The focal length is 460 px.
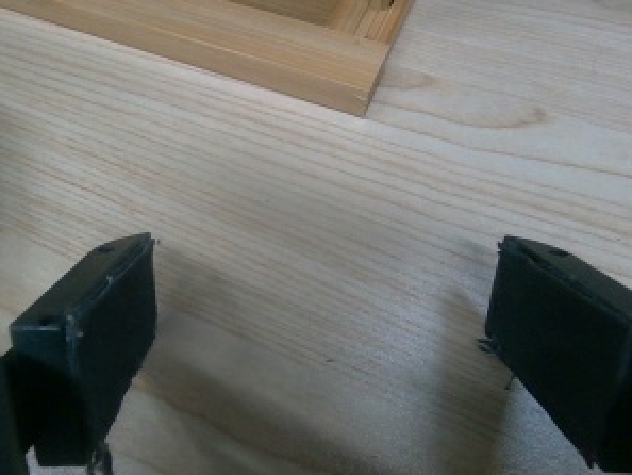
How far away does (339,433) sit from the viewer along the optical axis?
0.094 m

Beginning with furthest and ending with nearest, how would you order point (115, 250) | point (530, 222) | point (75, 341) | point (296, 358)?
point (530, 222)
point (296, 358)
point (115, 250)
point (75, 341)

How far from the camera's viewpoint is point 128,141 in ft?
0.415

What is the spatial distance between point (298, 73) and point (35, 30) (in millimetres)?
91

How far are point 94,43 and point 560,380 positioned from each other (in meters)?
0.155

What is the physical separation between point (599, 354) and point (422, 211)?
5.8 centimetres

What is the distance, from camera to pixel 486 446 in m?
0.096

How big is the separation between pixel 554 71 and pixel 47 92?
15.6 centimetres

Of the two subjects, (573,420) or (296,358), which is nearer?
(573,420)

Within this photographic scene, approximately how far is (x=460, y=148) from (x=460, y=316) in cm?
5.0

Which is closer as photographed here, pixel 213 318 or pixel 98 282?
pixel 98 282

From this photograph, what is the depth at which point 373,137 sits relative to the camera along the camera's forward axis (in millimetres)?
133

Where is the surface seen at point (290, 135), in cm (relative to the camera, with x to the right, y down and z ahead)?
(-0.7, -2.9, 13.1)

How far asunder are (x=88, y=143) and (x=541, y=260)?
115 mm

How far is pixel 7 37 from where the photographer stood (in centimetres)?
14.3

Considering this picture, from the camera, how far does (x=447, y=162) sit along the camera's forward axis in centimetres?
13.0

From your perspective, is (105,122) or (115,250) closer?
(115,250)

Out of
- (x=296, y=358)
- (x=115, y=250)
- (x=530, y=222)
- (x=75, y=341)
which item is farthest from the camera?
(x=530, y=222)

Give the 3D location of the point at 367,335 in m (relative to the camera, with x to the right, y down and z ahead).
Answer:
(0.011, 0.022, 0.105)

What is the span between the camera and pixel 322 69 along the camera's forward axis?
0.132 m

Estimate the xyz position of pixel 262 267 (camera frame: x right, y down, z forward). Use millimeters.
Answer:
(-13, 7, 111)

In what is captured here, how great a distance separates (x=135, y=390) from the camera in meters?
0.095

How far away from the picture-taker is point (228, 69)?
0.456 ft
